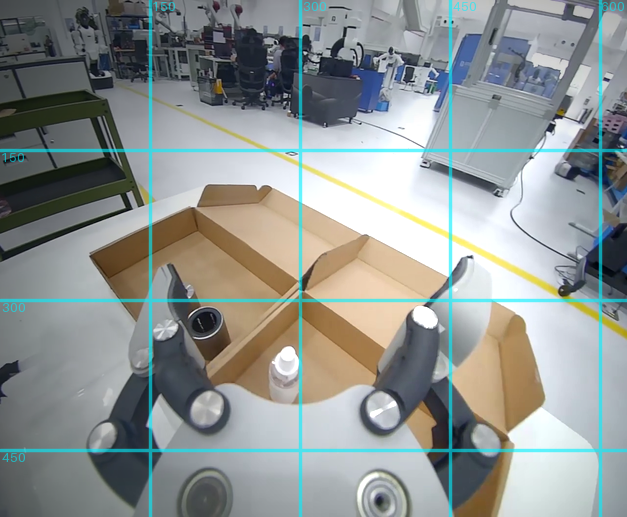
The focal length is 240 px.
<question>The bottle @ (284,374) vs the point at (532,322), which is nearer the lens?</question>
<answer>The bottle @ (284,374).</answer>
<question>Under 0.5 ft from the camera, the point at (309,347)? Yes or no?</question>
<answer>No.</answer>
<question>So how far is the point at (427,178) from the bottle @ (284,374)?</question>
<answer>Roughly 8.5 ft.</answer>
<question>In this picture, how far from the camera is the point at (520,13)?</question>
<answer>Roughly 5.8 ft.</answer>
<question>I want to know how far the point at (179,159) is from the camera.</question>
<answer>Roughly 7.5 ft.</answer>
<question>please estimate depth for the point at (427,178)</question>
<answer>Roughly 7.6 ft.</answer>
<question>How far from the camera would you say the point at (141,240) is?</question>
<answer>Roughly 1.5 ft.</answer>
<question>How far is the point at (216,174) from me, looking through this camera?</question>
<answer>Roughly 6.9 ft.</answer>
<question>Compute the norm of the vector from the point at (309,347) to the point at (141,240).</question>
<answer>Roughly 1.3 ft.</answer>
